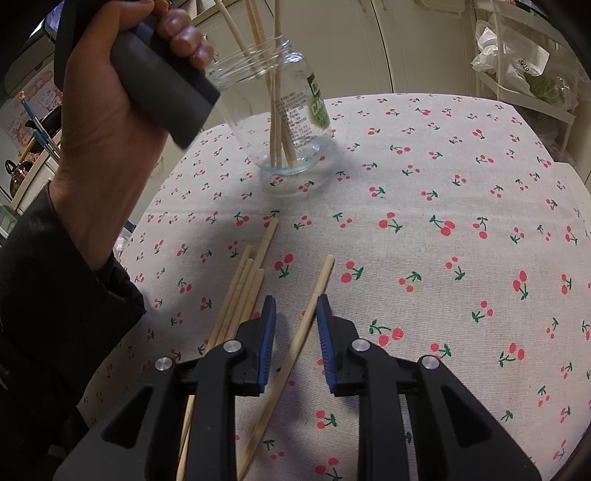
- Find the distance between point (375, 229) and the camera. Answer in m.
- Point (375, 229) sits about 0.143 m away.
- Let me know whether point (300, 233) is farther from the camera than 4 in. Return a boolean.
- true
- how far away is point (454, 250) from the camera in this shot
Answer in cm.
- It's roughly 11.4 cm from the lens.
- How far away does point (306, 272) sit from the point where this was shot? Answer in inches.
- That's 5.7 in.
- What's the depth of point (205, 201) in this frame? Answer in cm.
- Its depth is about 23.0 cm.
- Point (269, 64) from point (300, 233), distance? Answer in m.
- Straight line: 0.125 m.
